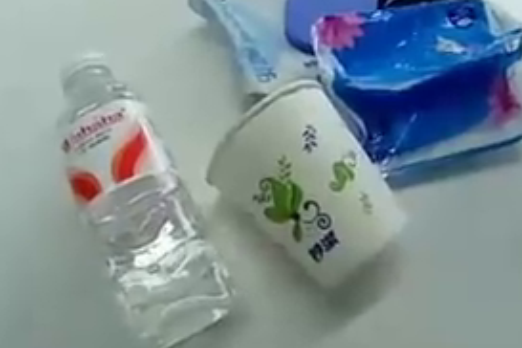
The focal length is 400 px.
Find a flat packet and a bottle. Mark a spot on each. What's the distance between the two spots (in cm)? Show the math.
Flat packet: at (259, 16), depth ≈ 27.0 cm
Bottle: at (138, 228), depth ≈ 17.3 cm
Offset across the image ≈ 15.6 cm
Depth offset = 27.0 − 17.3 = 9.7 cm
Distance = √(offset across the image² + depth offset²) = √(15.6² + 9.7²) = 18.4 cm
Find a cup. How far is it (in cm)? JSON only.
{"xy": [308, 199], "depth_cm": 16.8}
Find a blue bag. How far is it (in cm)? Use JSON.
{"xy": [429, 79], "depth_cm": 20.9}
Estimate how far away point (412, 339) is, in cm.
19.8
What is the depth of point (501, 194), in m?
0.23
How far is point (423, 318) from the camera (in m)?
0.20
